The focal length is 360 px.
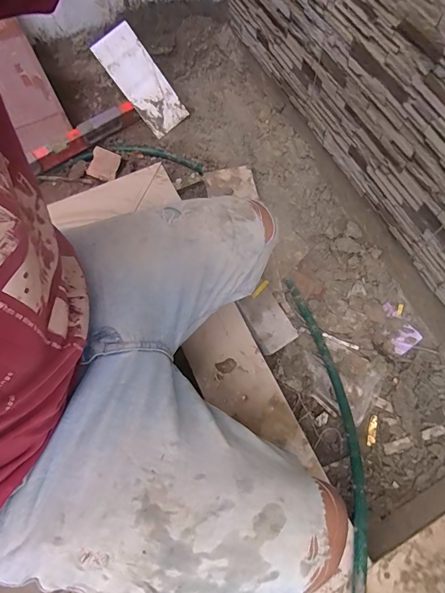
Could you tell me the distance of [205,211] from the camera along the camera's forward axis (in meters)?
0.52

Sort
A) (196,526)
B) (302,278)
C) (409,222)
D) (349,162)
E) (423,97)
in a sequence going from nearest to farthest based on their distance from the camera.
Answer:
1. (196,526)
2. (423,97)
3. (409,222)
4. (349,162)
5. (302,278)

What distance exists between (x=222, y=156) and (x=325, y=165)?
0.27 m

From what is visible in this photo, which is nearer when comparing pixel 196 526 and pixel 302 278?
pixel 196 526

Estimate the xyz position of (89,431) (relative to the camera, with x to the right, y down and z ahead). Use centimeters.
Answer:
(-13.0, 13.2, 37.4)

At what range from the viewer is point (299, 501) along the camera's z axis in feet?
1.22

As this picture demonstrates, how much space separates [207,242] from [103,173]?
0.56 m

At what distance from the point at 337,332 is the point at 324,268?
0.15 meters

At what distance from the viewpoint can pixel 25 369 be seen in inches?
12.18

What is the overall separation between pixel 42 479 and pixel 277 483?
0.23 metres

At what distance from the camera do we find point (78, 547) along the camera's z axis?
338 millimetres

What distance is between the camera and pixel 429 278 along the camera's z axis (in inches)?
25.93

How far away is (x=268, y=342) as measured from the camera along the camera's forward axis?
0.72 meters

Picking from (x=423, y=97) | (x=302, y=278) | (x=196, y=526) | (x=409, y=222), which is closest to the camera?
(x=196, y=526)

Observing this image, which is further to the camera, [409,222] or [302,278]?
[302,278]

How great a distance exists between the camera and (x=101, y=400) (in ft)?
1.26

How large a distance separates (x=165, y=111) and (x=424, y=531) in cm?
101.8

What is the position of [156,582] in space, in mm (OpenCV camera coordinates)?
(-57, 250, 338)

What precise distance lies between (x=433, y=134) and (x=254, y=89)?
59.4 centimetres

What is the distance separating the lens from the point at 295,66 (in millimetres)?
741

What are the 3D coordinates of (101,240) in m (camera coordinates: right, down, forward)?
(-0.150, -0.072, 0.456)

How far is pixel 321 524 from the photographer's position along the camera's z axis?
36.3cm

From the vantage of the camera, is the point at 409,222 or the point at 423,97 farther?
the point at 409,222
